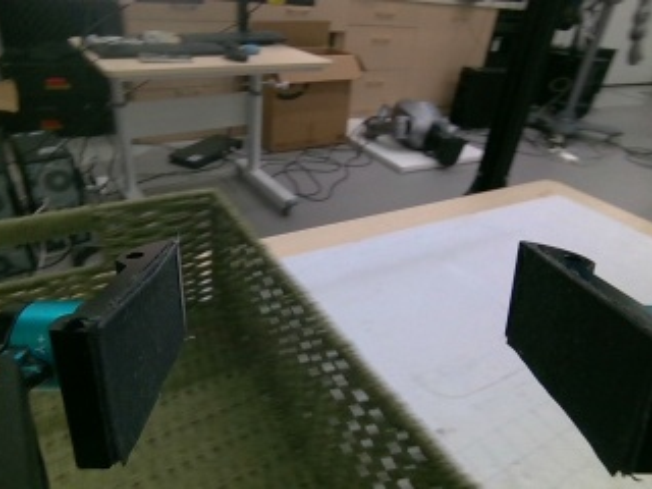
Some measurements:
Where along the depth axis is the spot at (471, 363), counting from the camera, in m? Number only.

0.384

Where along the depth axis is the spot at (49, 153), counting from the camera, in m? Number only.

1.417

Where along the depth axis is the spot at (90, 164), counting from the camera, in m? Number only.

2.092

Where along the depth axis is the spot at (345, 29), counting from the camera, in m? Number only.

2.721

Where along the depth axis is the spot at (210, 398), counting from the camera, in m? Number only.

0.312

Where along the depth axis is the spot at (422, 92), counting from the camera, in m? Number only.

3.267

